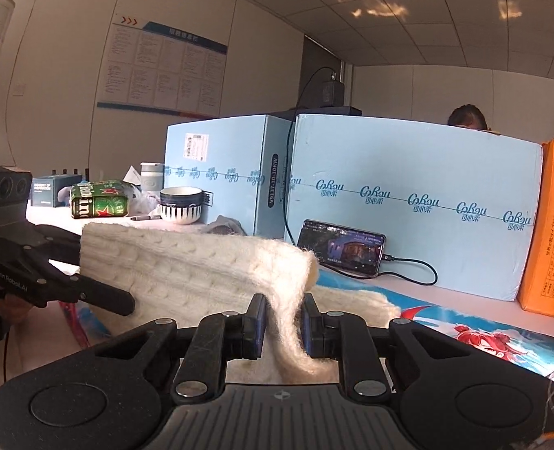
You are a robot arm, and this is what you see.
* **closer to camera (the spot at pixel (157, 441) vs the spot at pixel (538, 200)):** spot at pixel (157, 441)
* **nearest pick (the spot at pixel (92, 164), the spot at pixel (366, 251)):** spot at pixel (366, 251)
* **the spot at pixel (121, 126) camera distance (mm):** 1957
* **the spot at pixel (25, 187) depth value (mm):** 217
